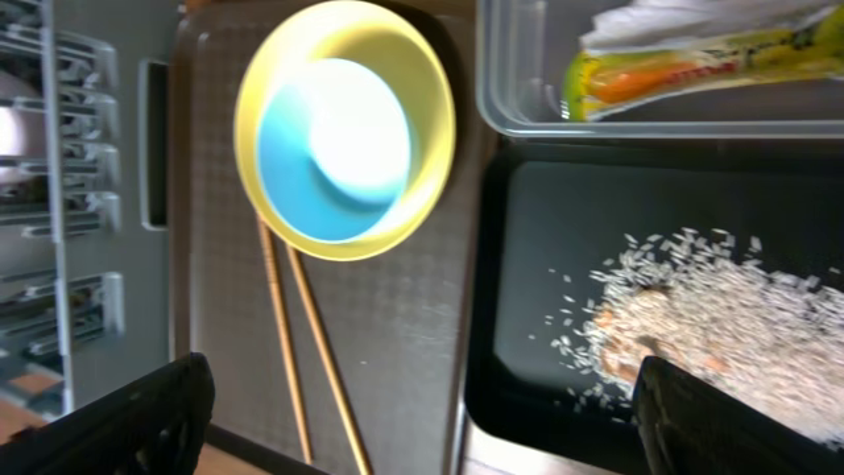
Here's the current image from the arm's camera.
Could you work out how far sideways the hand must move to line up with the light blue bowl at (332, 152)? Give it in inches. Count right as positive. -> -2.7
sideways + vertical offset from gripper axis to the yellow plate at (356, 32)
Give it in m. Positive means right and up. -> (-0.046, 0.077)
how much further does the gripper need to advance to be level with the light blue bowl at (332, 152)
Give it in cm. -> 25.9
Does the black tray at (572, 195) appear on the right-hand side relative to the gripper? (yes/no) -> Yes.
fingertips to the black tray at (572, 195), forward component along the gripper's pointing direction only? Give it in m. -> 0.188
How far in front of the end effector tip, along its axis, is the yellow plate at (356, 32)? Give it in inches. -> 10.6
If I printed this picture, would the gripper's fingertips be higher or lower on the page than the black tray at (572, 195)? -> Lower.
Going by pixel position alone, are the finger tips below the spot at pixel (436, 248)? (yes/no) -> Yes.
